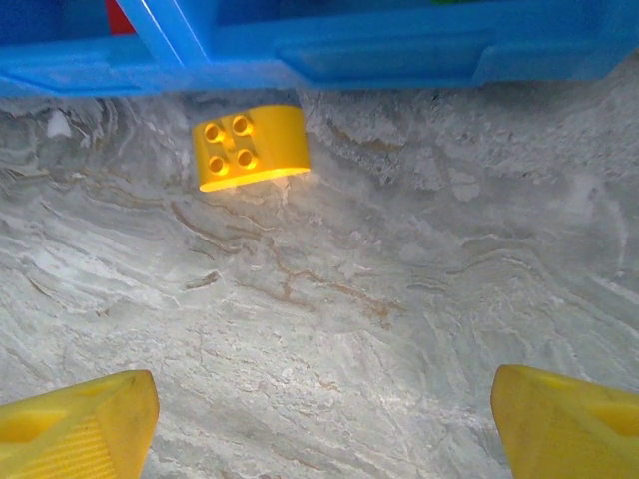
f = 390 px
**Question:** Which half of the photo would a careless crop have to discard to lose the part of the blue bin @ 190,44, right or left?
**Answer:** left

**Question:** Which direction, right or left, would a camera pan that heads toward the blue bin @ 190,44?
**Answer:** left

